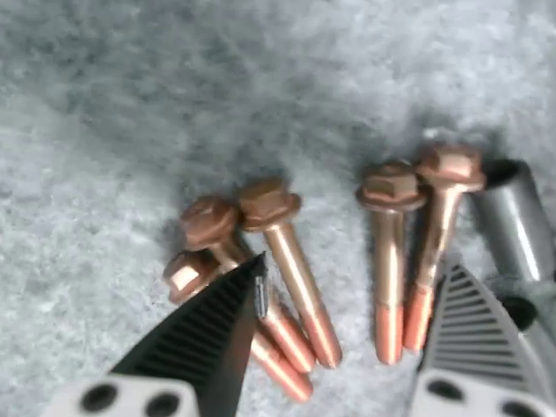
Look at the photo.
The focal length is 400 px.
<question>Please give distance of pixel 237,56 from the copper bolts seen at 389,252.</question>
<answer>Approximately 76 millimetres.</answer>
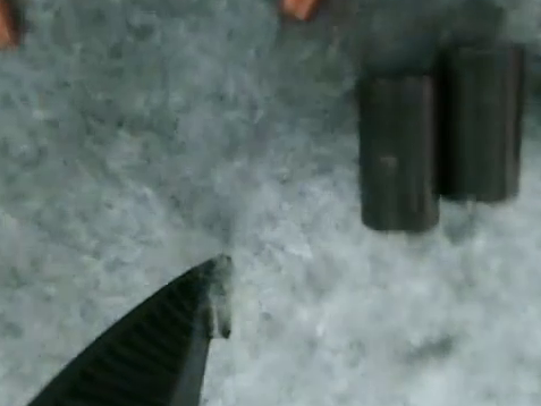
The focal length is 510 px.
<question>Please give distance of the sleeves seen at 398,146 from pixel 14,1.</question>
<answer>Approximately 91 millimetres.</answer>
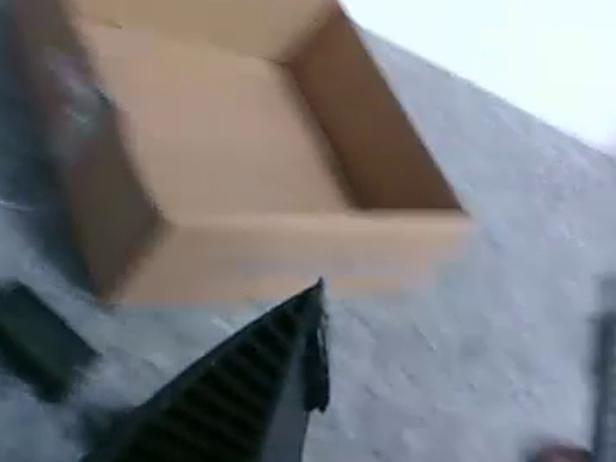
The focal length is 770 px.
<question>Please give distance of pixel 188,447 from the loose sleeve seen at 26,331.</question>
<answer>Approximately 141 millimetres.</answer>
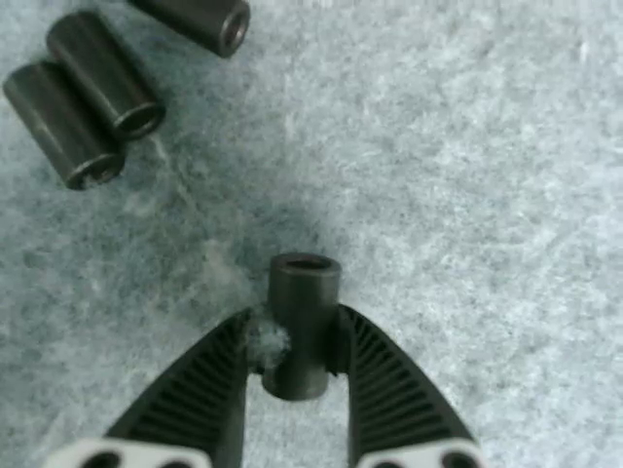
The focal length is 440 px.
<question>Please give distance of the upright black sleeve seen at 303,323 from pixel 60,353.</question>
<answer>Approximately 79 millimetres.</answer>
